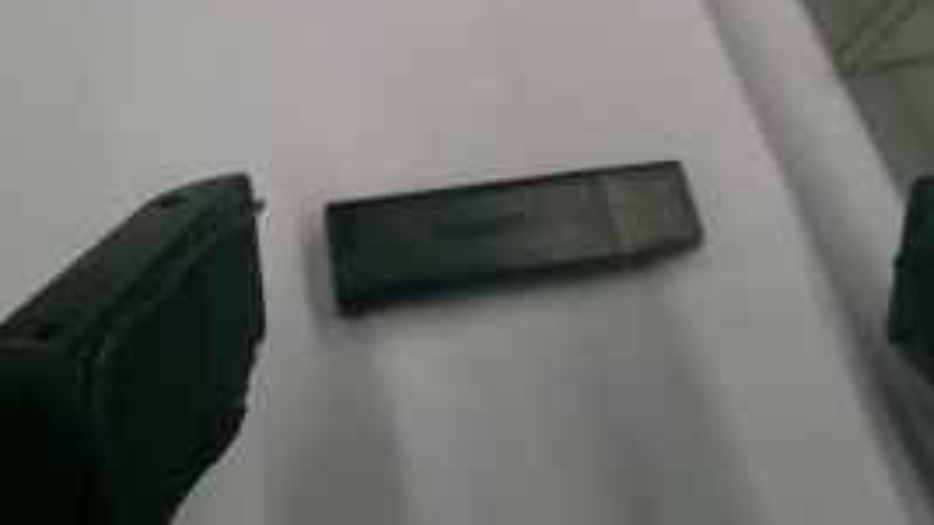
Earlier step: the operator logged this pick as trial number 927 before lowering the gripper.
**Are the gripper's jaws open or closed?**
The gripper's jaws are open.

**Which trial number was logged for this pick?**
Trial number 927

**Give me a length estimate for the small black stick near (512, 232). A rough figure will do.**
around 6 centimetres

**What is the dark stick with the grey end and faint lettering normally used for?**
It is normally plugged into a USB port, typically to store or transfer data.

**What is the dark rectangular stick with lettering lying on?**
A white surface

